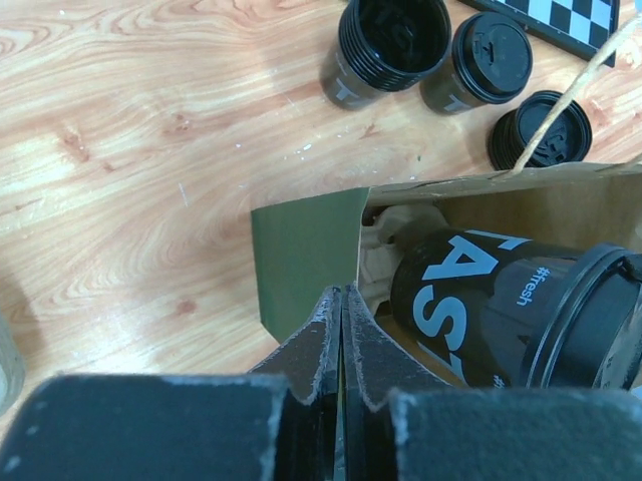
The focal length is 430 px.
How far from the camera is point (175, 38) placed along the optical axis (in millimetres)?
418

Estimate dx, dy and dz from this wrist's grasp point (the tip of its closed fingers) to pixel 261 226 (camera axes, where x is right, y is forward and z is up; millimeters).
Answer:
(-58, 228, 30)

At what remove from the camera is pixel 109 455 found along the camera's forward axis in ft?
0.102

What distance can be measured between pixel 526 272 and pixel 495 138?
386mm

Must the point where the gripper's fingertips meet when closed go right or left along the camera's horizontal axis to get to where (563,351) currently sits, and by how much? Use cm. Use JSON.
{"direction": "right", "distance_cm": 7.6}

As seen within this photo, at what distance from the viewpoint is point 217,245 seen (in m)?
0.419

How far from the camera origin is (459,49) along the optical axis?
16.03 inches

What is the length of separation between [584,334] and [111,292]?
1.209ft

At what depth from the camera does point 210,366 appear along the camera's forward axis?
16.15 inches

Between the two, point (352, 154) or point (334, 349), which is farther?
point (352, 154)

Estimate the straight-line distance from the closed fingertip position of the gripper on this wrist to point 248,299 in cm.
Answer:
28.9

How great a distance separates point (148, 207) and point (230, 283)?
0.330 feet

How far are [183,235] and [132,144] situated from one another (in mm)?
93

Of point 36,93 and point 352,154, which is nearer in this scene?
point 36,93

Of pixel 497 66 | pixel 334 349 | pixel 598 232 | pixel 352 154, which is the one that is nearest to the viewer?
pixel 334 349

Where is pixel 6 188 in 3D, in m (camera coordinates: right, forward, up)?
(-0.259, 0.370, 0.043)

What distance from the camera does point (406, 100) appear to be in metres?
0.493

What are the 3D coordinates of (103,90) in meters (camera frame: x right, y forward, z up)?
(-0.193, 0.397, 0.134)

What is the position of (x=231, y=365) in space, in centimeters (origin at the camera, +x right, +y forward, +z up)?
(-8.5, 41.7, -11.9)

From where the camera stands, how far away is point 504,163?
497mm

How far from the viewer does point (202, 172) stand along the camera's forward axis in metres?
0.419

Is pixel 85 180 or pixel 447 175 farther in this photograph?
pixel 447 175

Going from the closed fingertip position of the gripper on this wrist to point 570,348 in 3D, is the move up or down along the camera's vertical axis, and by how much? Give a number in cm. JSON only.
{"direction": "down", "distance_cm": 1.8}

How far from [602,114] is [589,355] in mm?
590

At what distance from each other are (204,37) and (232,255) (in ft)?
0.699

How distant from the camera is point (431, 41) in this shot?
1.237 ft

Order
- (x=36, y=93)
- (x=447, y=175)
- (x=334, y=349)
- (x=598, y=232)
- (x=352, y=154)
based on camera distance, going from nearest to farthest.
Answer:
(x=334, y=349), (x=598, y=232), (x=36, y=93), (x=352, y=154), (x=447, y=175)
